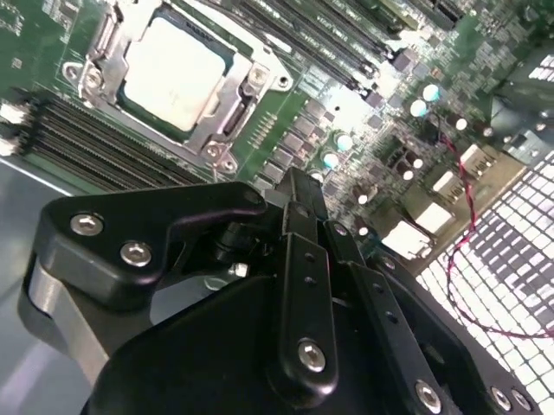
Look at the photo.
At what distance from the camera does pixel (525,135) appear? Reply in plain English. Measured from the camera, pixel (525,135) is 167 mm away.
At what distance from the camera does pixel (472,356) appear? Reply in plain English. Measured from the camera, pixel (472,356) is 86 mm away.
At what distance from the camera does pixel (460,115) appear? Reply in plain English. Measured from the camera, pixel (460,115) is 188 mm away.
At what distance from the camera does pixel (316,147) appear? Reply in plain English. Measured from the camera, pixel (316,147) is 197 mm away.
At what distance from the camera does pixel (159,175) appear? Reply in plain English. Measured from the camera, pixel (159,175) is 204 mm away.
